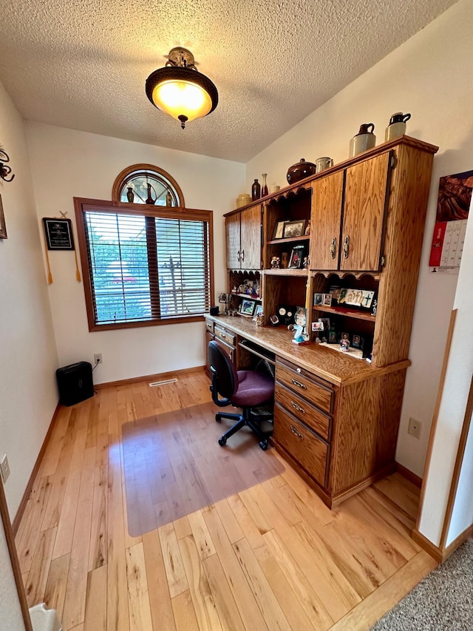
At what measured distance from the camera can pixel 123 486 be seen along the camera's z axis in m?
1.72

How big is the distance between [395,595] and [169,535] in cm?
112

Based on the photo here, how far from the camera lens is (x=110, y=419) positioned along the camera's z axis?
2.48 m

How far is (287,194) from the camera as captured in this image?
2197 millimetres

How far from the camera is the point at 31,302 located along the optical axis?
210cm

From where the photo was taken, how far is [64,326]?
9.15 feet

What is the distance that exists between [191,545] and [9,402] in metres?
1.35

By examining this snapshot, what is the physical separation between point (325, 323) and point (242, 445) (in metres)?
1.23

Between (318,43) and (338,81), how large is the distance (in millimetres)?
409

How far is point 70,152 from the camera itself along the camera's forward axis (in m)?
2.58

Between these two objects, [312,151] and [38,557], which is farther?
[312,151]

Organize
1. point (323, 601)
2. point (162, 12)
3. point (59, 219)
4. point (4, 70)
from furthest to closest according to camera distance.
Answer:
point (59, 219) > point (4, 70) > point (162, 12) > point (323, 601)

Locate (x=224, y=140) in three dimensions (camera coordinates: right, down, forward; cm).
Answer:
(-13, -193, 277)

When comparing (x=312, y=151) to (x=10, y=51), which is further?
(x=312, y=151)

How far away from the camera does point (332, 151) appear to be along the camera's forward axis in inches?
83.6

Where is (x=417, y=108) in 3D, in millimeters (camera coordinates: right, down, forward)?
(1105, -1265, 1534)

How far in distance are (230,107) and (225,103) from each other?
8 cm

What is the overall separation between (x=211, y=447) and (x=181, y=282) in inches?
79.8

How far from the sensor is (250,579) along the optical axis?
3.94 ft

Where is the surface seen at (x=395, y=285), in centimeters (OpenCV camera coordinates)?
(95, -18, 150)

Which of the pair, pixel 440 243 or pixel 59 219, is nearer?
pixel 440 243

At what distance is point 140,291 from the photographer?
3.10m

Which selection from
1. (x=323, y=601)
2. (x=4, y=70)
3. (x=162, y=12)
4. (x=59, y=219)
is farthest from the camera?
(x=59, y=219)
